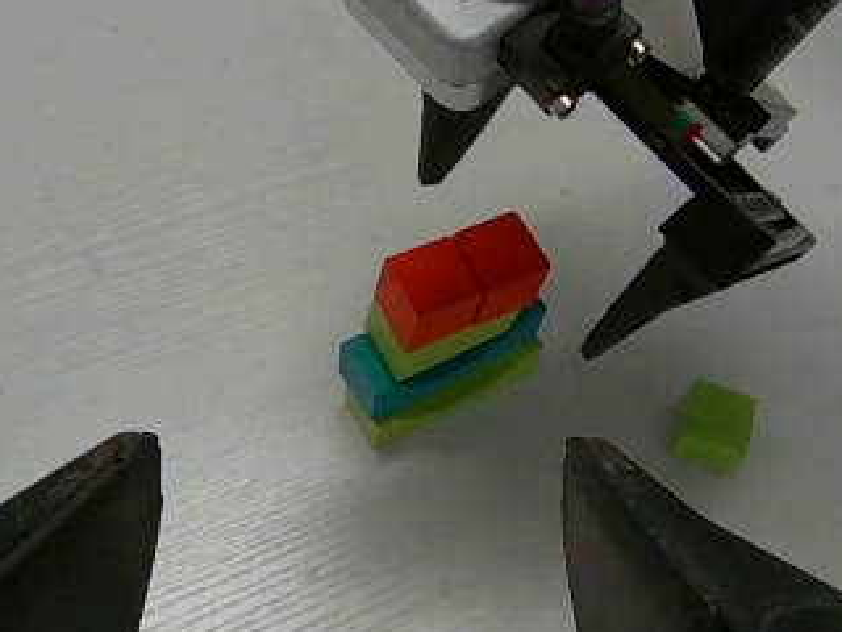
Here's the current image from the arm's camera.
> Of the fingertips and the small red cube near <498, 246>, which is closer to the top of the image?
The small red cube near <498, 246>.
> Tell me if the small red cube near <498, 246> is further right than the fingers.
Yep.
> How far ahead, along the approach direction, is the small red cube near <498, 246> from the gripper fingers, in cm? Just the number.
16.2
